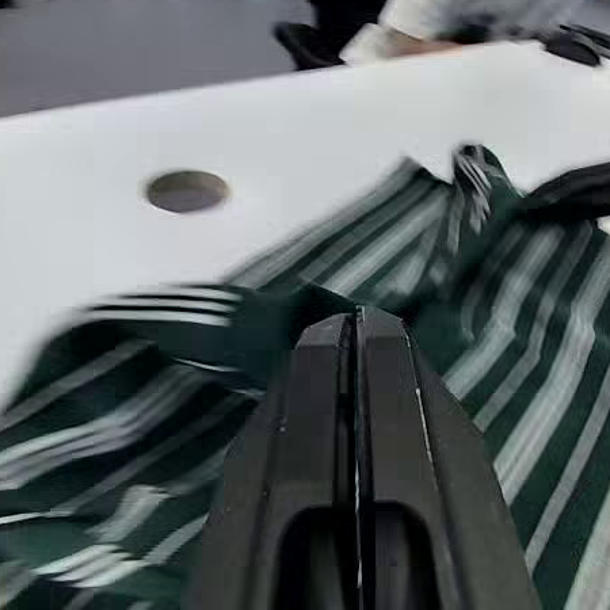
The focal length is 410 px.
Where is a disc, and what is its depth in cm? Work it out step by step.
Location: (189, 190)
Opposite edges: (145, 192), (229, 192)
Apparent size = 229 - 145 = 84 px
Physical size ≈ 6.3 cm
Distance = focal length · physical size / apparent size = 410 · 6.3 / 84 = 30.8 cm
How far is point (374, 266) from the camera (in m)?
0.271
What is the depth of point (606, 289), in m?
0.285
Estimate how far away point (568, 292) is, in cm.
27.5
